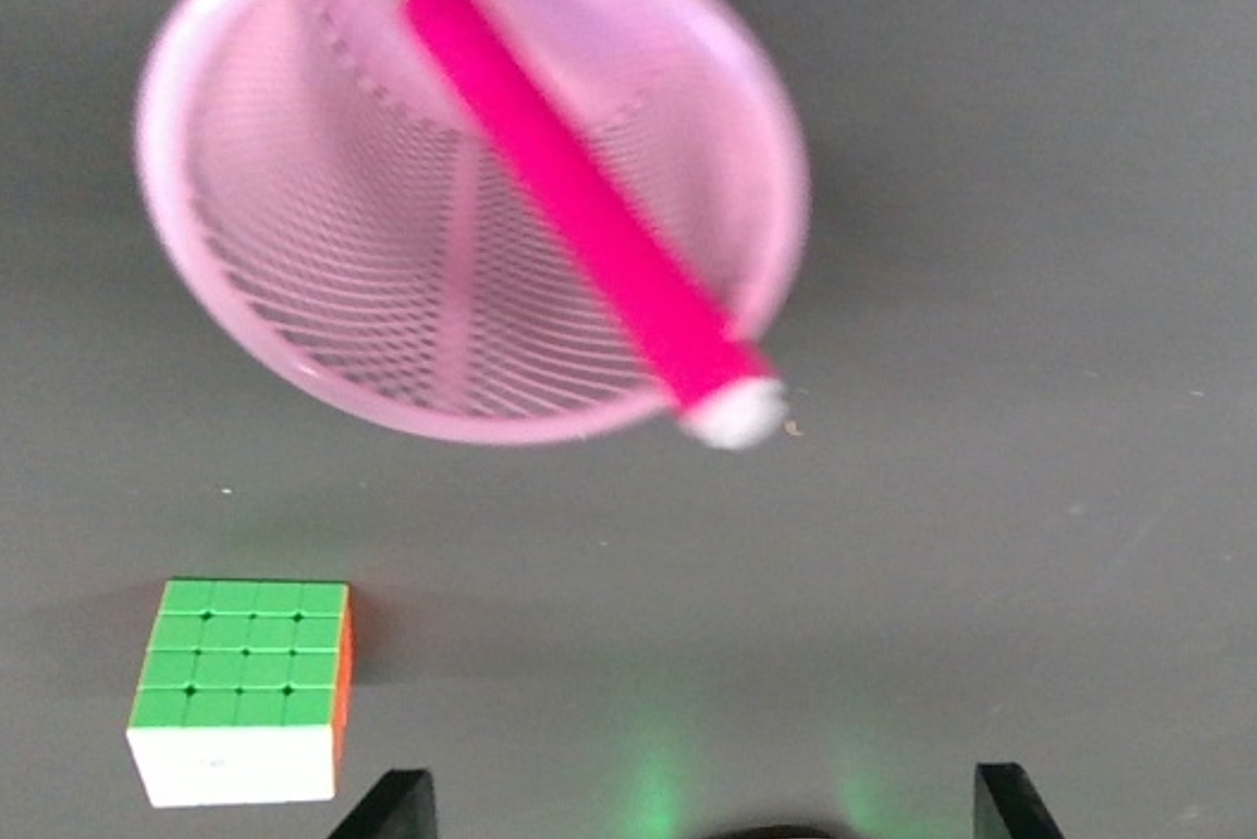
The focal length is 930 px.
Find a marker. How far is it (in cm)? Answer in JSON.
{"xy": [569, 204], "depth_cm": 13.6}
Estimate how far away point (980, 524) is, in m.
0.385
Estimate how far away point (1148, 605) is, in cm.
46.5
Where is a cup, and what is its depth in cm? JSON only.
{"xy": [307, 299], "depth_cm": 15.4}
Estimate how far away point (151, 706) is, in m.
0.293
